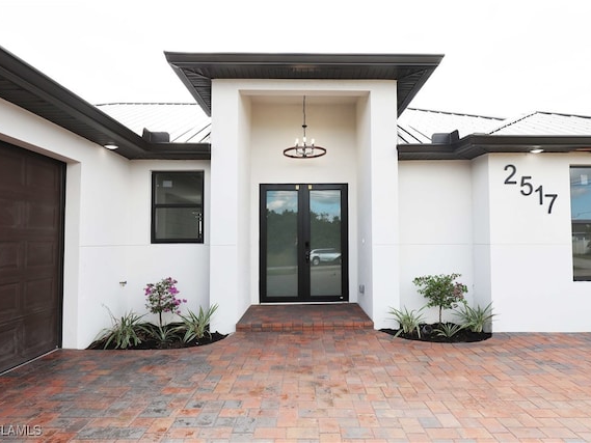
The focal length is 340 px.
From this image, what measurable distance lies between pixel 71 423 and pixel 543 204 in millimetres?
6235

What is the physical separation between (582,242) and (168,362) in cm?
606

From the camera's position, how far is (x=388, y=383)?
10.9 ft

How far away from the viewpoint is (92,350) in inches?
177

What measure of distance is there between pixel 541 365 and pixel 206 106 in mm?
6078

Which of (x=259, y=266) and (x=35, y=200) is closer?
(x=35, y=200)

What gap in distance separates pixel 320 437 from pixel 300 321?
2.76 meters

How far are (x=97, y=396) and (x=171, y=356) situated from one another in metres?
1.13

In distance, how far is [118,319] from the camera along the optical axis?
538 cm

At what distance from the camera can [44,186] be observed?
4234 millimetres

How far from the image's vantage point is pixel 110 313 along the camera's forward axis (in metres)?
5.19

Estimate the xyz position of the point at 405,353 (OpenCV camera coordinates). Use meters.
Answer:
(1.35, 1.61, 4.19)

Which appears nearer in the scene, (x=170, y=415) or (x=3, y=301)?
(x=170, y=415)

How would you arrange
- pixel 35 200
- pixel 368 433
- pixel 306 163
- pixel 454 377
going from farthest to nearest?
pixel 306 163
pixel 35 200
pixel 454 377
pixel 368 433

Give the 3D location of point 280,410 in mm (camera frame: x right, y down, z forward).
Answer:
(-117, 1549, 2830)

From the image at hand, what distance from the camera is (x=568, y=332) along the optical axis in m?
5.00

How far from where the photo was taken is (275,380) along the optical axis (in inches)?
135

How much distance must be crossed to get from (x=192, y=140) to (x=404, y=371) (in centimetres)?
482

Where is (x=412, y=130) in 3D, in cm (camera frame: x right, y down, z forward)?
(229, -178, 667)

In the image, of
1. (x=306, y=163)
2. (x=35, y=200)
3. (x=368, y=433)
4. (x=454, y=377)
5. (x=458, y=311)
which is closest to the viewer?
(x=368, y=433)

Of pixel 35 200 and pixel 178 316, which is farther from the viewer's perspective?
pixel 178 316

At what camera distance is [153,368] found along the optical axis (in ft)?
12.5

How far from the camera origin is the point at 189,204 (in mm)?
5826
